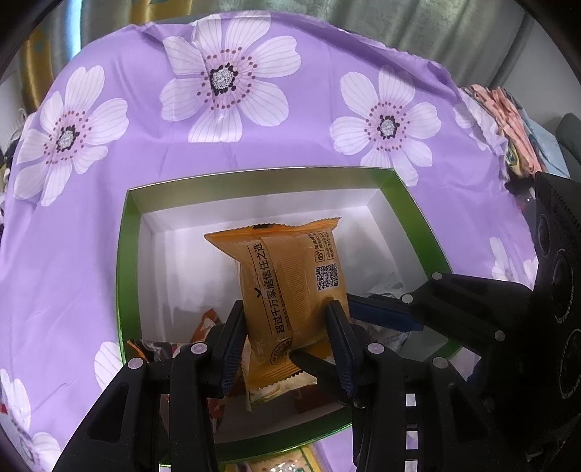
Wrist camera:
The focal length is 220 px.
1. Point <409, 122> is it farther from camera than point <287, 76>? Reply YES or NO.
YES.
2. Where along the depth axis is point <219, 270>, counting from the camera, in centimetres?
20.0
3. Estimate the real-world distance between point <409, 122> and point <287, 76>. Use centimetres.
24.4
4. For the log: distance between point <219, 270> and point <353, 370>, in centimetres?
16.0
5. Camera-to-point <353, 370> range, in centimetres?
6.8
